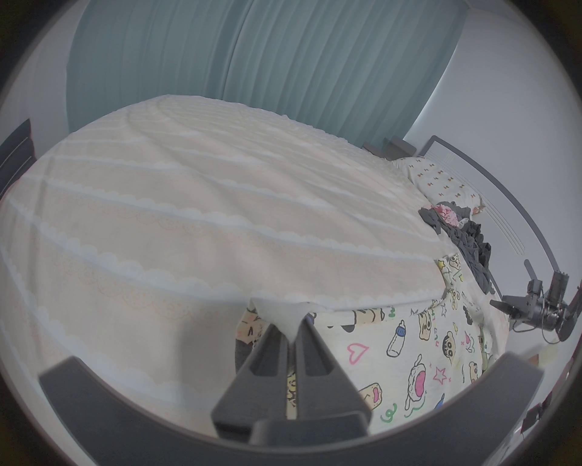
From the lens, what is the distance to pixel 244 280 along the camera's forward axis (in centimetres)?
12.6

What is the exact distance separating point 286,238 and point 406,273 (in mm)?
198

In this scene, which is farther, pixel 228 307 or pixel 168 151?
pixel 168 151

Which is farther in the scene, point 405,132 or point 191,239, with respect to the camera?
point 405,132

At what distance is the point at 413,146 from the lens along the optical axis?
3.656 ft

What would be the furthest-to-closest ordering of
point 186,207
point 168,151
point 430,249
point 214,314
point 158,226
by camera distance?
point 430,249 > point 168,151 > point 186,207 > point 158,226 > point 214,314

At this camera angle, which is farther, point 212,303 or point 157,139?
point 157,139

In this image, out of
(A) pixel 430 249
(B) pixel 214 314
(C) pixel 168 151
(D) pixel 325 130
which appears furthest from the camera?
(D) pixel 325 130

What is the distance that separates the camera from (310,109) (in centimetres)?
102.4

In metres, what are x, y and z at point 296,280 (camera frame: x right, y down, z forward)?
(0.007, 0.044, 0.143)

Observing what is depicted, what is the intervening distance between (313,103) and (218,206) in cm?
129.7

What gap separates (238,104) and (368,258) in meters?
0.997

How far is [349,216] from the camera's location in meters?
0.254

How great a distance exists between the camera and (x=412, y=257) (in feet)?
0.810

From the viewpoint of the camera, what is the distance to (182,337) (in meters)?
0.081

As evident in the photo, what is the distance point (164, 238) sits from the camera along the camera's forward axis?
0.397 feet

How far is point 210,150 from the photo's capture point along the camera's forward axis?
247 millimetres

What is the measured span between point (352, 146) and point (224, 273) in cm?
109.5

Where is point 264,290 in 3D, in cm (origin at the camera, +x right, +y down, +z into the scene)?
(-2.1, 4.8, 12.6)

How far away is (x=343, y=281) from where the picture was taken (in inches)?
6.34

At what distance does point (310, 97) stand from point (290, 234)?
128.9cm

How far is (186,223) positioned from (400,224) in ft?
1.335

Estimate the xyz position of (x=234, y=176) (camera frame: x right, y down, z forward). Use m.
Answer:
(-0.081, -0.083, 0.216)
